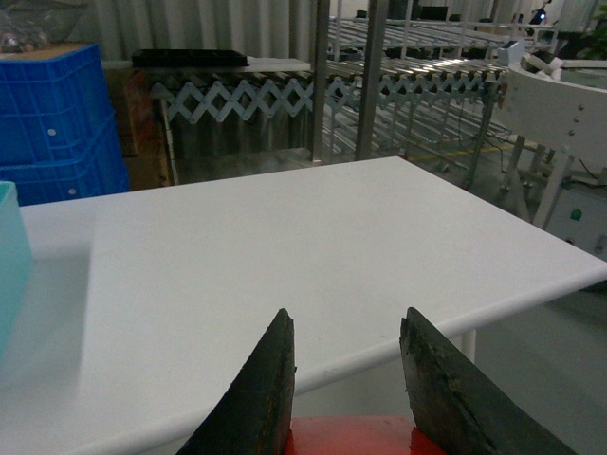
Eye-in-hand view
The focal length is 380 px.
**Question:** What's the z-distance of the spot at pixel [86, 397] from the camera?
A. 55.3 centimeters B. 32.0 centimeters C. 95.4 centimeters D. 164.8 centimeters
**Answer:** B. 32.0 centimeters

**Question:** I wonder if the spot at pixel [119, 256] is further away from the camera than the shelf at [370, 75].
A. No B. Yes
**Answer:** A. No

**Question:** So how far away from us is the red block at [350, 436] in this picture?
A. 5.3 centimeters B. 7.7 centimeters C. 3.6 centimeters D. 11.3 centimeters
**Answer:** B. 7.7 centimeters

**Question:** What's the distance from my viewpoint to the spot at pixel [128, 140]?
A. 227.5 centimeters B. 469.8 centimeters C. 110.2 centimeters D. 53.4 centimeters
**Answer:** C. 110.2 centimeters

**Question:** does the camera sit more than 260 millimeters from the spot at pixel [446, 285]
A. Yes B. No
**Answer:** A. Yes

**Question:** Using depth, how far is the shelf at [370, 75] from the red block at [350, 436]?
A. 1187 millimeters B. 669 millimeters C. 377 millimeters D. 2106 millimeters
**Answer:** A. 1187 millimeters

